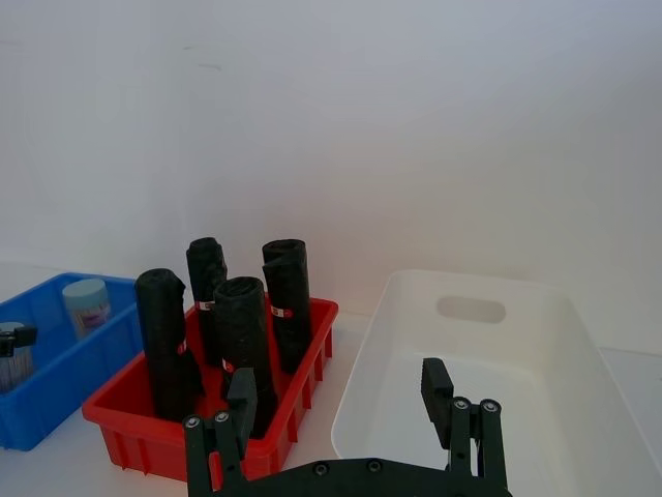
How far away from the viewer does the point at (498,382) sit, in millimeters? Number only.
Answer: 460
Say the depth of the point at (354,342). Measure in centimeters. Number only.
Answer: 55.6
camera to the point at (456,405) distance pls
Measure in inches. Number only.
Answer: 5.5
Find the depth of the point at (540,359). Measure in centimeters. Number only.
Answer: 46.1
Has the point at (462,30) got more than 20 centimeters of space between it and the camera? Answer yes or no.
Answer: yes
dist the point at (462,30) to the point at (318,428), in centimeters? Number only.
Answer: 45.3
